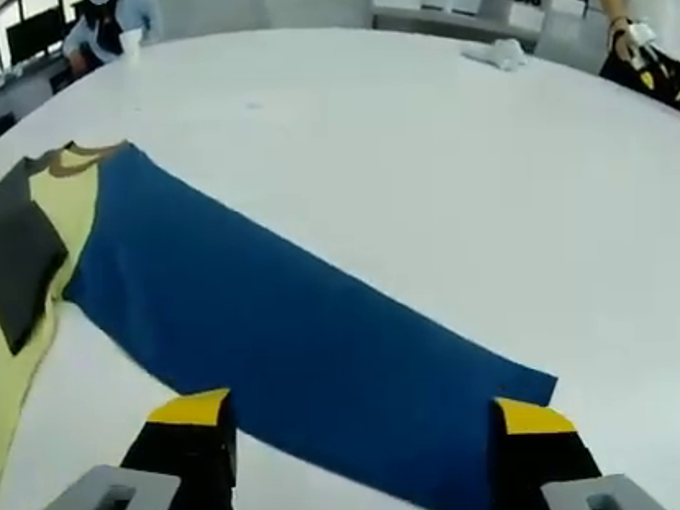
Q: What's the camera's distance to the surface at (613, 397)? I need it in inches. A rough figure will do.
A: 6 in
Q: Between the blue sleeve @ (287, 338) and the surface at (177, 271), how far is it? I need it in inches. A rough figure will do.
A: 4 in
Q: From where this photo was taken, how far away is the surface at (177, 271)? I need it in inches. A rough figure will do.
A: 8 in
